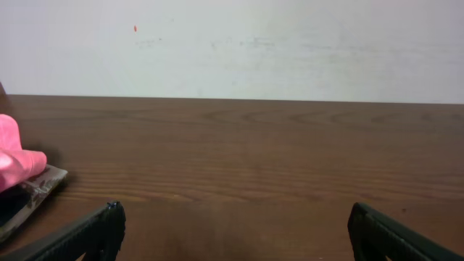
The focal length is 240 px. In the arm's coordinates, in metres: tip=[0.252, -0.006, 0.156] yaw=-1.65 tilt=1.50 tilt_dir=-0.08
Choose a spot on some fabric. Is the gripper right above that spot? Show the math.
Fabric: pixel (23, 162)
Where the gripper would land: below the image
Offset right in the image: about -0.202 m
Offset up in the image: about 0.115 m
Image right, in the arm's axes = (cos(yaw), sin(yaw)) = (cos(-1.65), sin(-1.65)) = (-0.079, -0.997)
Image up, in the arm's axes = (-sin(yaw), cos(yaw)) = (0.997, -0.079)
Move = offset right * image right + offset up * image up = -0.202 * (-0.079, -0.997) + 0.115 * (0.997, -0.079) = (0.131, 0.192) m
New position = tip + move = (0.252, -0.006) + (0.131, 0.192) = (0.383, 0.186) m
Length of the move = sqrt(0.131^2 + 0.192^2) = 0.232 m
Lined up (within 0.02 m)? 0.232 >= 0.02, so no
